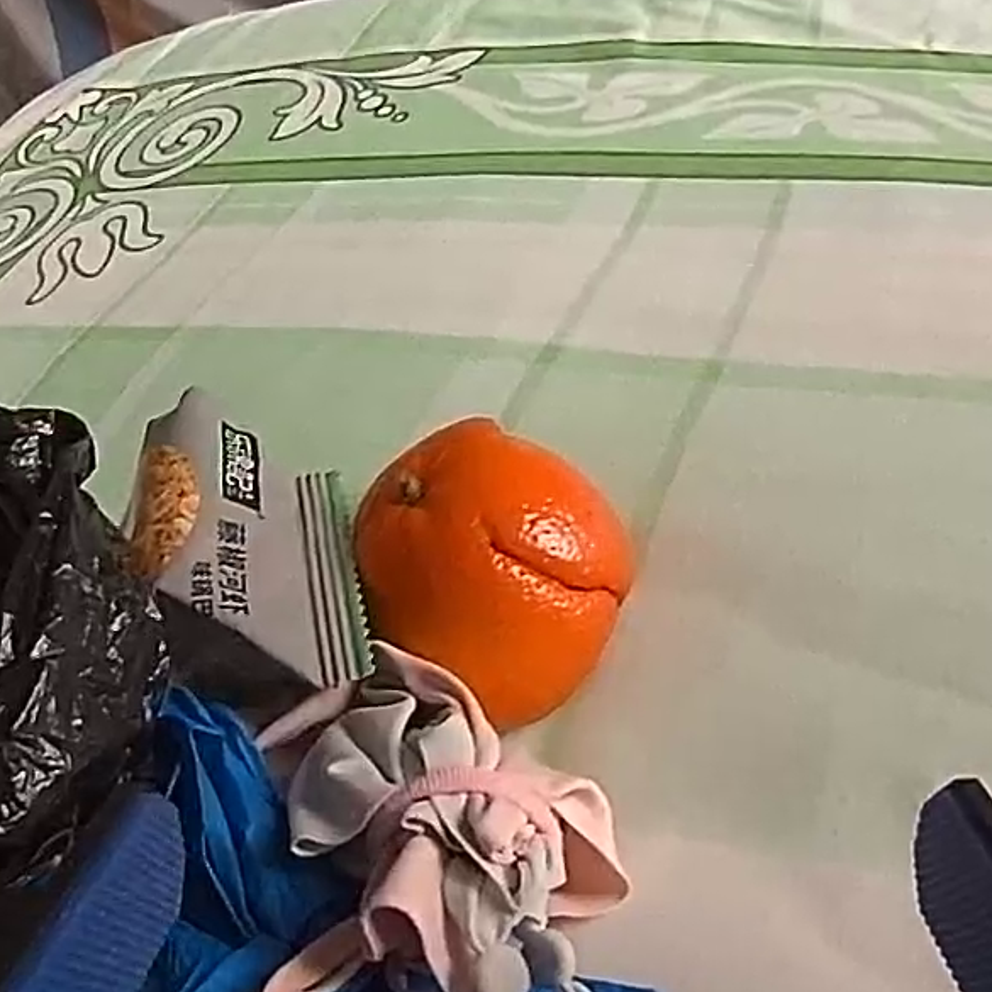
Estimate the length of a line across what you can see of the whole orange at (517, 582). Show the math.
Actual size ≈ 5.5 cm
Opposite edges: (379, 478), (602, 646)
Apparent size = √((602 - 379)² + (646 - 478)²) = 279 px
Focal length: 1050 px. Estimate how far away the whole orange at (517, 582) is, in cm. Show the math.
Depth = focal length · actual size / apparent size = 1050 · 5.5 / 279 = 20.7 cm
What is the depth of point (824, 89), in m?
0.351
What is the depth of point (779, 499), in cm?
22.3
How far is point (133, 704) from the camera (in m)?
0.146
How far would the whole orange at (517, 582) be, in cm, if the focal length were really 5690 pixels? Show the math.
Depth = focal length · actual size / apparent size = 5690 · 5.5 / 279 = 112.2 cm
